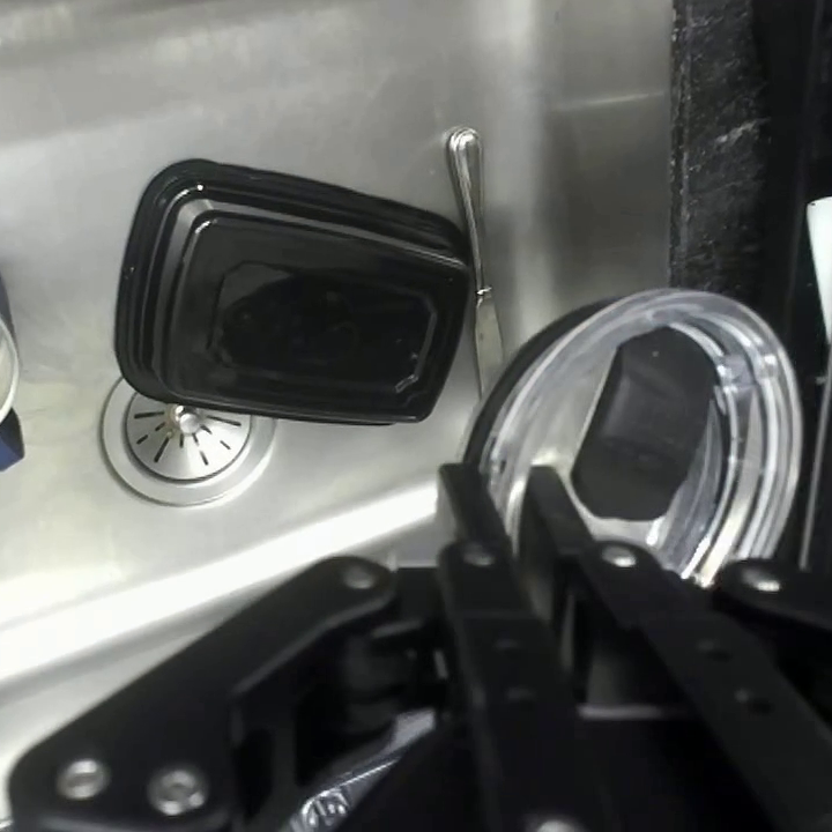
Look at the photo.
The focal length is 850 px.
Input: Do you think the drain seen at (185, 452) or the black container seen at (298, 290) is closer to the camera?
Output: The black container
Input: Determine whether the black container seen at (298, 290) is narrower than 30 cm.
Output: Yes
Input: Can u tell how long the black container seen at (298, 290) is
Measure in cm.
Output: 21.3 cm
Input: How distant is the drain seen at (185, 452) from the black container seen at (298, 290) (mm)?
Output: 149 mm
